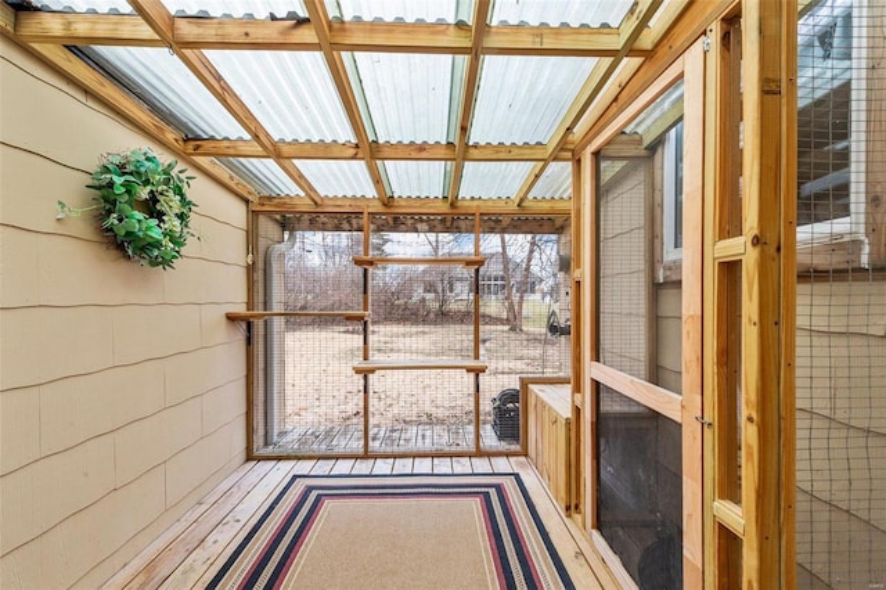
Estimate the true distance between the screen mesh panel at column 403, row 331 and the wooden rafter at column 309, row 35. 186 centimetres
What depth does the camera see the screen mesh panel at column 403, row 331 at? 291 centimetres
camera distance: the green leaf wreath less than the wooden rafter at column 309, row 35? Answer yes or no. No
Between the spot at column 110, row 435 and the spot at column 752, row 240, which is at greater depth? The spot at column 110, row 435
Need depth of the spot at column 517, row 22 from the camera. 146 centimetres
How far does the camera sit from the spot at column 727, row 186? 129 centimetres
